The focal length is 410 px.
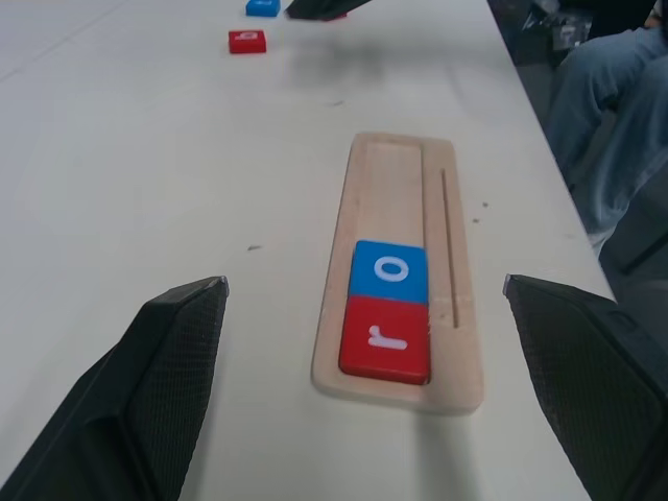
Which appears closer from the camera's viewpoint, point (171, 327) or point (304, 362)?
point (171, 327)

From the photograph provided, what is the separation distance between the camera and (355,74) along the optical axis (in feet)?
1.038

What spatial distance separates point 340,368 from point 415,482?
42 mm

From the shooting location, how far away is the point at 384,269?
16.4 centimetres

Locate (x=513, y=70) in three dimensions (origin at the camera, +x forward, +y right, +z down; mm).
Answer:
(332, 144, -147)

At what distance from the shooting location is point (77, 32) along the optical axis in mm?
350

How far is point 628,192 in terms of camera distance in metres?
0.902

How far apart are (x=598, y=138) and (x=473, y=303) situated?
0.962 meters

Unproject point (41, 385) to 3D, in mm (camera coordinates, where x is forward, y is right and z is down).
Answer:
(142, -102, 47)

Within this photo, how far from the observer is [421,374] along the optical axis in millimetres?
135

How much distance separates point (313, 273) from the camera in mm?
182

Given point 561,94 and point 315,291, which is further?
point 561,94

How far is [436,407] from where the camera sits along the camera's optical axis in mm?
141

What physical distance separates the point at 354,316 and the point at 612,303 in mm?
86

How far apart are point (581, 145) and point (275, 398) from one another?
1002mm

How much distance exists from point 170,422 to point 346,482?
0.256 ft

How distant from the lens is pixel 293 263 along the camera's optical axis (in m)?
0.186

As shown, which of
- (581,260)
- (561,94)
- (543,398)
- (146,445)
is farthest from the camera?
(561,94)

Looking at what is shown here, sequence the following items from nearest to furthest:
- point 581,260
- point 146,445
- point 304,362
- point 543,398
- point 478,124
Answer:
1. point 146,445
2. point 543,398
3. point 304,362
4. point 581,260
5. point 478,124

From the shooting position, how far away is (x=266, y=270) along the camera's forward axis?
18.2 cm

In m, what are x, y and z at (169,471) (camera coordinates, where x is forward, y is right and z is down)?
(0.068, -0.027, 0.037)

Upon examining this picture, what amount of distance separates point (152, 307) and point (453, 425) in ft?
0.364
